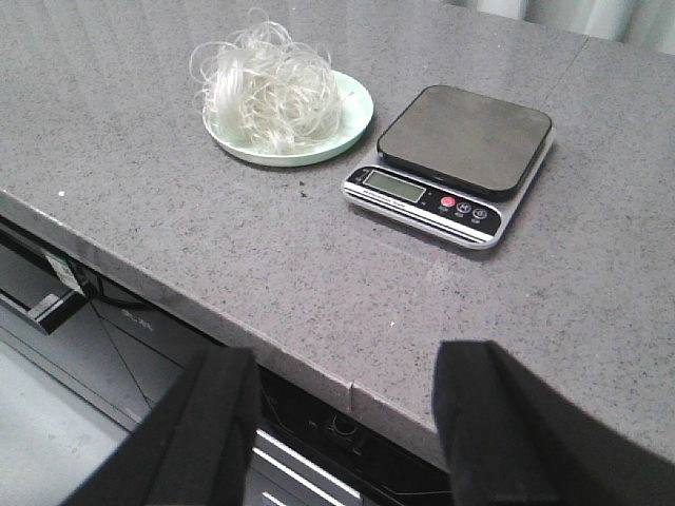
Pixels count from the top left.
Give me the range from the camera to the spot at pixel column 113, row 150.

~54.7 cm

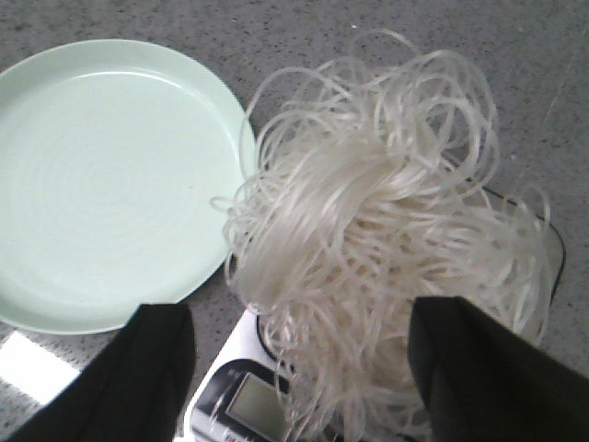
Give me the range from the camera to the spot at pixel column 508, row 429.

~6.9 cm

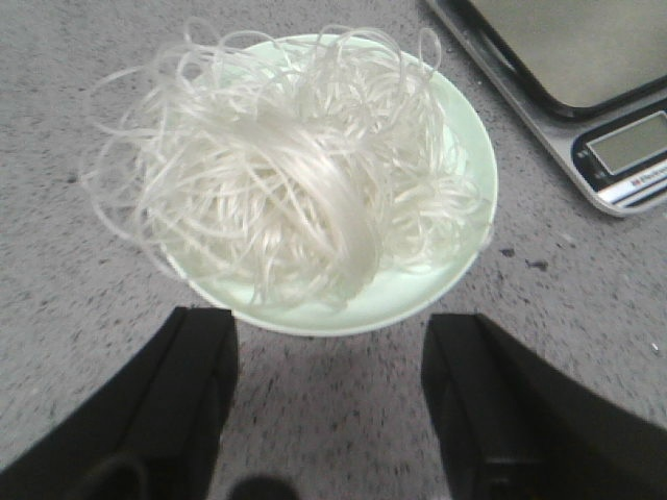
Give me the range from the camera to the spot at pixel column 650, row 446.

~6.7 cm

